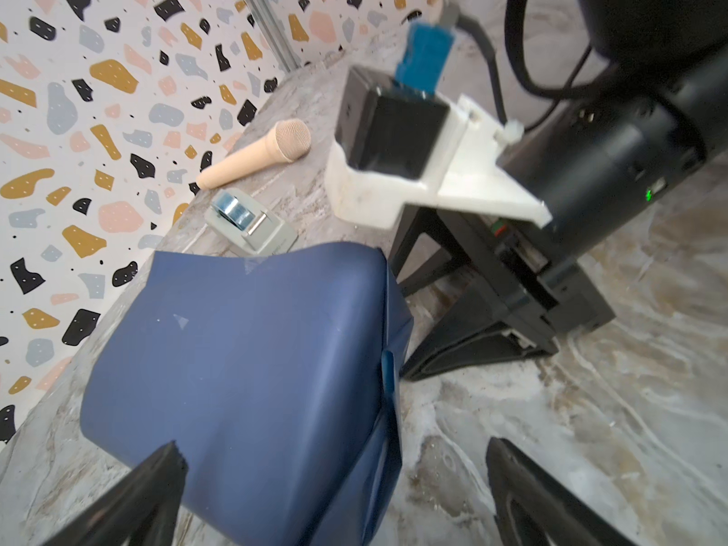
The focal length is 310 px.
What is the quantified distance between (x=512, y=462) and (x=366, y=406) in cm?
7.8

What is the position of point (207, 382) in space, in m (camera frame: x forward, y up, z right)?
(0.156, -0.056, -0.086)

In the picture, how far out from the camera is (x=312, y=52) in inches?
27.97

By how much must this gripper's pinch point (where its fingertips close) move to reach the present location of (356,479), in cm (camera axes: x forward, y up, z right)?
(4.4, -3.2, 0.6)

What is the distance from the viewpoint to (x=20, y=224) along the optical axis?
0.386m

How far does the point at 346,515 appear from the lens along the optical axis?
128 mm

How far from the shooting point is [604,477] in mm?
139

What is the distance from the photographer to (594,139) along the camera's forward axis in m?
0.139

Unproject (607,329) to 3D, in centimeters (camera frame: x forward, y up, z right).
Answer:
(17.1, -2.8, 12.5)

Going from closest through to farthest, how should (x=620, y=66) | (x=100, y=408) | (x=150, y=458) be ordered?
(x=150, y=458), (x=620, y=66), (x=100, y=408)

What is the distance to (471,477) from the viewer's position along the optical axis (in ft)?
0.509

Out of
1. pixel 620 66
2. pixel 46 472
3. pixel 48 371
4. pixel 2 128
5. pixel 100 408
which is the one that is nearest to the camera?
pixel 620 66

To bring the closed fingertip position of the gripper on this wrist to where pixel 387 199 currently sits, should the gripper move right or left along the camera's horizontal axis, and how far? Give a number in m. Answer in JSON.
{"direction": "right", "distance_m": 0.018}

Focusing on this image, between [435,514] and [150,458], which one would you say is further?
[435,514]

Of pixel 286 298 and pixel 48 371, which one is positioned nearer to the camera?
pixel 286 298

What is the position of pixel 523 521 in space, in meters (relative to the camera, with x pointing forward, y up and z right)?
(0.079, -0.060, 0.040)

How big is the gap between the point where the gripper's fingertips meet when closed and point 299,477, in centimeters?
3.3

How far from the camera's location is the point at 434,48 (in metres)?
0.101

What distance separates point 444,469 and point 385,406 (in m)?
0.044

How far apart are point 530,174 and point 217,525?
19.6cm

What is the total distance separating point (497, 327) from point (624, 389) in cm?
6.9

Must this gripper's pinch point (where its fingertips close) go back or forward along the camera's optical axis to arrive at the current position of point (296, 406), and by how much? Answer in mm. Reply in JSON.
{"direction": "forward", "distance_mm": 37}

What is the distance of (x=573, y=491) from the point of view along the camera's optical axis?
0.140 metres

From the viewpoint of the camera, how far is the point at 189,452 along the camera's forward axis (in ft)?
0.451

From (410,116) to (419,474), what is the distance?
0.162 metres

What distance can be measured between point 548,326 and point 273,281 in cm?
14.2

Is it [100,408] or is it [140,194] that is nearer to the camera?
[100,408]
